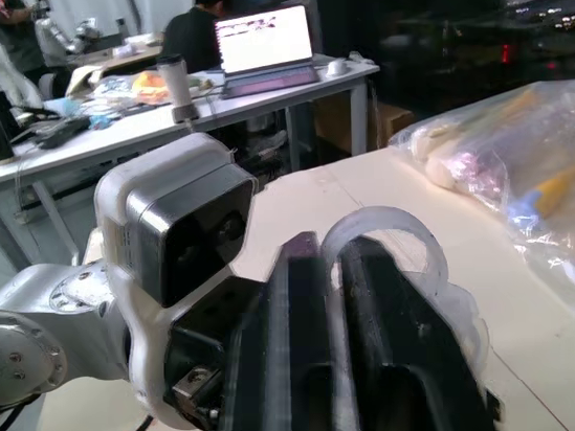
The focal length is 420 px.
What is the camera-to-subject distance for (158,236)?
0.378ft

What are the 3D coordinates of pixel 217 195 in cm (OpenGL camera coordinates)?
(-2.1, 0.6, -12.7)

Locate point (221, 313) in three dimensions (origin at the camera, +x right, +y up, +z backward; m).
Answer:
(-0.024, -0.037, -0.155)

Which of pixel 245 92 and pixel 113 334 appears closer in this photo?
pixel 113 334

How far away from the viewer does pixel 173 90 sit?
4.497 feet

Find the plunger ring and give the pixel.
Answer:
[415, 226]

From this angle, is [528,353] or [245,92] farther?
[245,92]

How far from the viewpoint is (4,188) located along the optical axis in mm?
1142

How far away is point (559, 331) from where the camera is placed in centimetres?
34.7

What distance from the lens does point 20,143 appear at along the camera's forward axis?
4.408 ft

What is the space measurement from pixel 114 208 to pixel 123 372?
11.9cm

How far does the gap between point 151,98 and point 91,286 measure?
1454 millimetres

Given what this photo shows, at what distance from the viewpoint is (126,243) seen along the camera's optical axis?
0.125 m

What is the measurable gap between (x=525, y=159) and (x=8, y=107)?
1.450 m

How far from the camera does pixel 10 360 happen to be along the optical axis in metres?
0.201

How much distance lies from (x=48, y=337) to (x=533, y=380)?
1.093 feet

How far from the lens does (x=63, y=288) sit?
20.8cm

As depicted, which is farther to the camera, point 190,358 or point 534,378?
point 534,378
